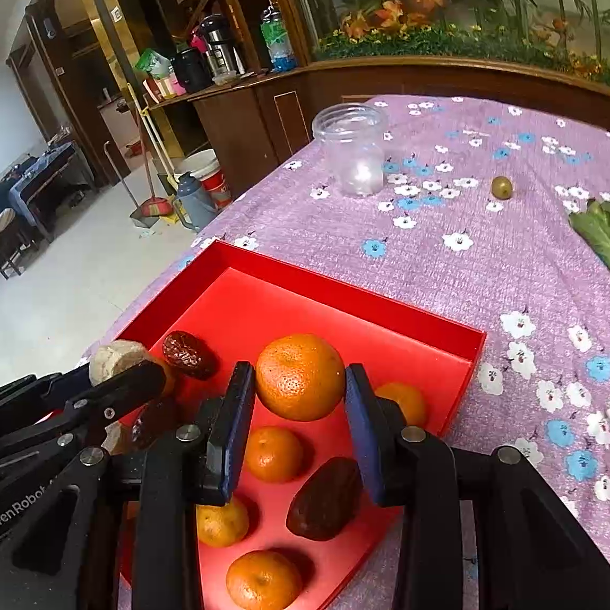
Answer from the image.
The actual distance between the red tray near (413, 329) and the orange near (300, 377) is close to 11.6 centimeters.
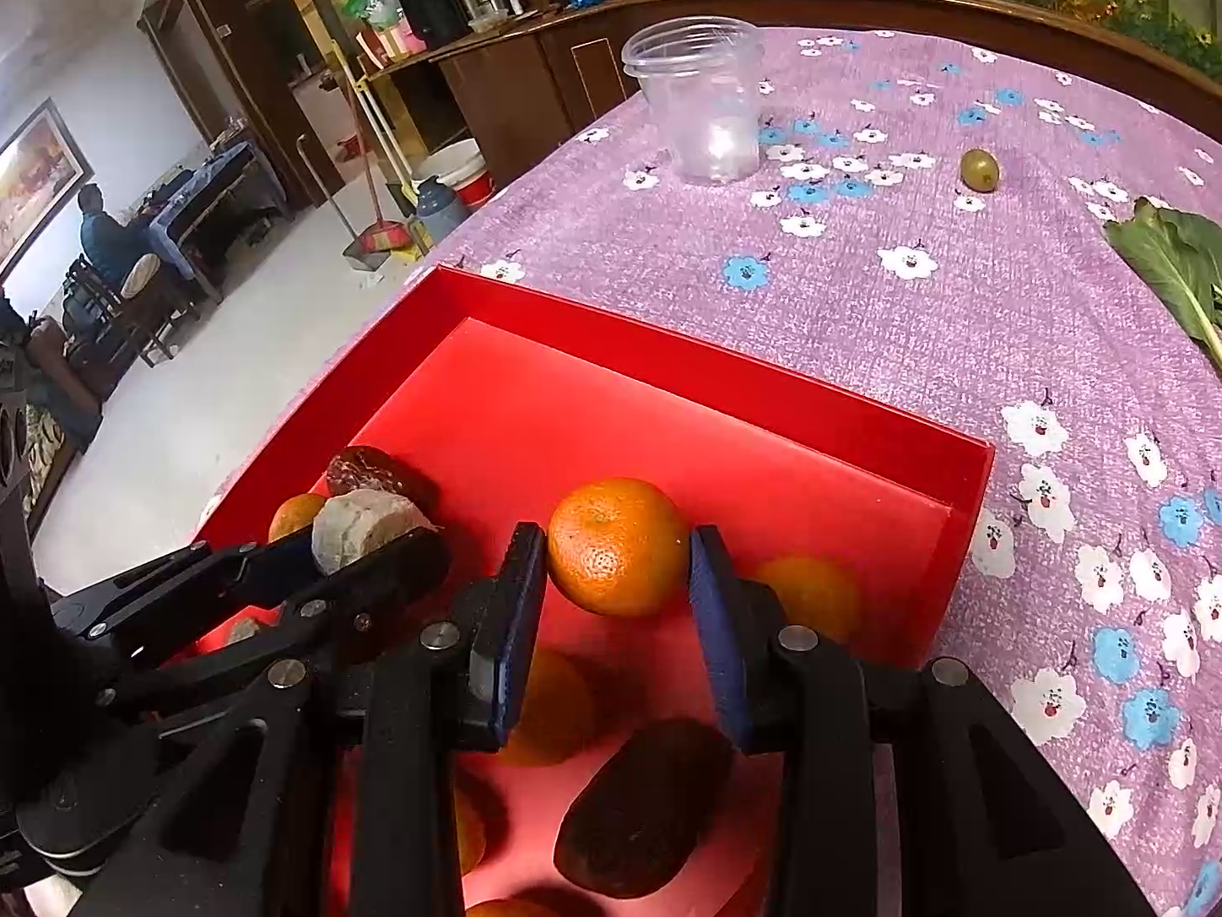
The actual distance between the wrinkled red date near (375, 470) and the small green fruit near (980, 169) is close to 31.8 centimeters.
